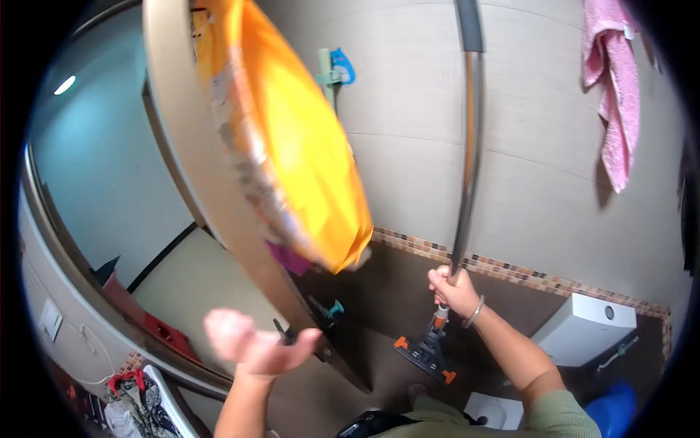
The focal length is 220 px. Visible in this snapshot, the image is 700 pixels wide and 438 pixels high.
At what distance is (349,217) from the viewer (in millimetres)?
253

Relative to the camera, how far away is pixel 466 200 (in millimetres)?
261

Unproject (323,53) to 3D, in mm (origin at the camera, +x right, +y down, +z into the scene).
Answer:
(-82, -375, 394)

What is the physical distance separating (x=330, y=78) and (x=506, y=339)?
2.036 ft

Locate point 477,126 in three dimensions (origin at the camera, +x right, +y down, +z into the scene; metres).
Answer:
(0.125, -0.100, 0.199)

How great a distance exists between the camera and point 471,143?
0.212 m

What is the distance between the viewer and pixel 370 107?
0.489 metres

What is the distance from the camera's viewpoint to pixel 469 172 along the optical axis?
0.774 feet

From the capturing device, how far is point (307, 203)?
0.208 metres

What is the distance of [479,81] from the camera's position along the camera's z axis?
16.9 centimetres

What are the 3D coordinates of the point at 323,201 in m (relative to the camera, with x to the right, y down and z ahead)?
(-0.036, -0.019, 0.219)

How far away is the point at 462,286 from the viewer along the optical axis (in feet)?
1.151

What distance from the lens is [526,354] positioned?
0.818 feet
